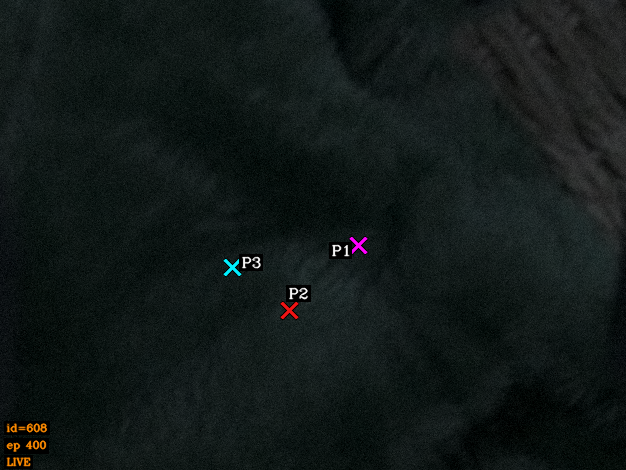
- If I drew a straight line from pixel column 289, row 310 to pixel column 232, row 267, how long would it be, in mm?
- About 9 millimeters apart.
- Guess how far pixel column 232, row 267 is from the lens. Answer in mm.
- 110 millimeters from the camera.
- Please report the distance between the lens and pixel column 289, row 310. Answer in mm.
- The camera is 114 millimeters from pixel column 289, row 310.
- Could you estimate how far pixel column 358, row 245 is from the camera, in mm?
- Roughly 115 millimeters from the viewpoint.
